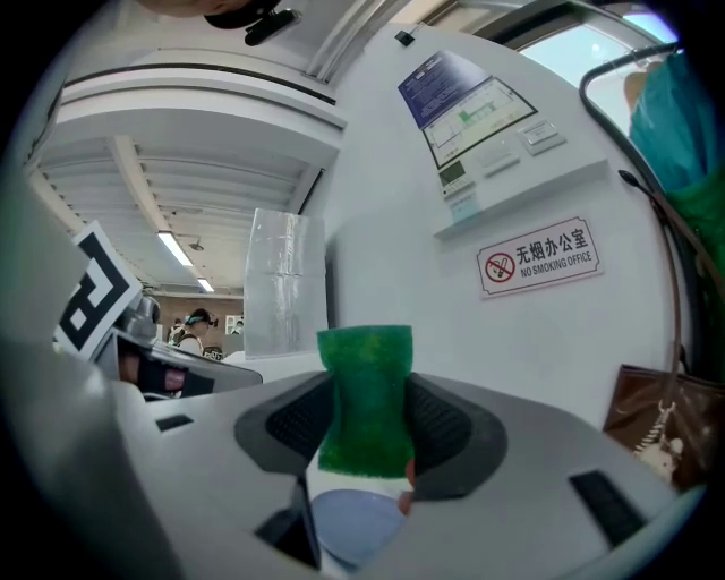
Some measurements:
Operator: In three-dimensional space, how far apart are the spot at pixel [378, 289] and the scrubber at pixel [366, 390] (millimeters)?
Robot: ~542mm
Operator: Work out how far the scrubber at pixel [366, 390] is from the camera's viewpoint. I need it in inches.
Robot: Its depth is about 3.7in.
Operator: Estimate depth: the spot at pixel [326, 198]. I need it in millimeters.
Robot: Its depth is about 1178mm.
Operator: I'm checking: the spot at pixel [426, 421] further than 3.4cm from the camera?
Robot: Yes
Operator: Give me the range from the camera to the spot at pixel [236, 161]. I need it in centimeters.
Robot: It's about 118.8cm away.
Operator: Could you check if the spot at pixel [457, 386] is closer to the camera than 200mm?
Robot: Yes
